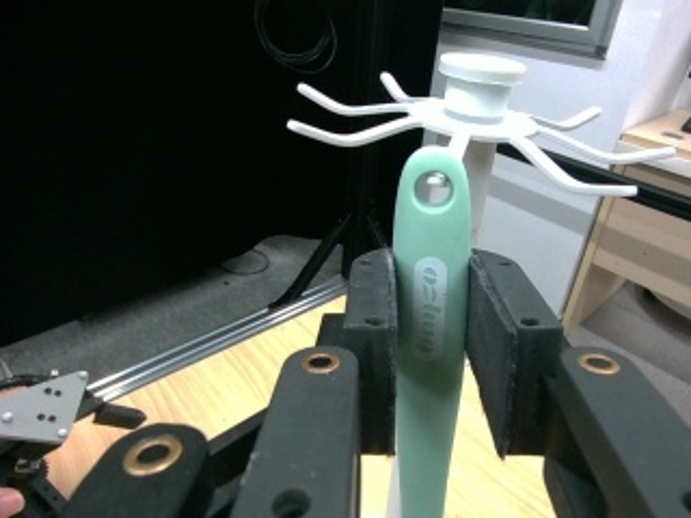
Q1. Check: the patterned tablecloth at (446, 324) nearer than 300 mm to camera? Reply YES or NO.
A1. This photo doesn't show any patterned tablecloth.

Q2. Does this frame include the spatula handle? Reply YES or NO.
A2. YES

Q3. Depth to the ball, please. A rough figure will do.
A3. I can't see the ball here.

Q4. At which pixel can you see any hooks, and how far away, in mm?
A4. (473, 106), 134 mm

